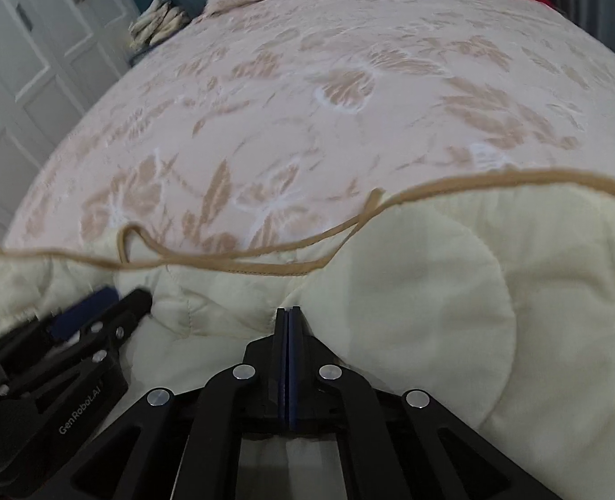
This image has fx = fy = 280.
[request] I want to know how far the point at (x=382, y=343) is from the camera. In inches, please. Roughly is fine.
[reply] It's about 4in away.
[request] Please compute the straight-line distance between the point at (x=184, y=93) and the point at (x=368, y=327). In inches, please. Roughly is fine.
[reply] My estimate is 15in.
[request] Is the point at (x=169, y=32) further back in the scene than the point at (x=173, y=398)? (yes/no)
[reply] Yes.
[request] Need depth of the point at (x=184, y=93) from the camera. In inches, please. Roughly is fine.
[reply] I'd say 12in.
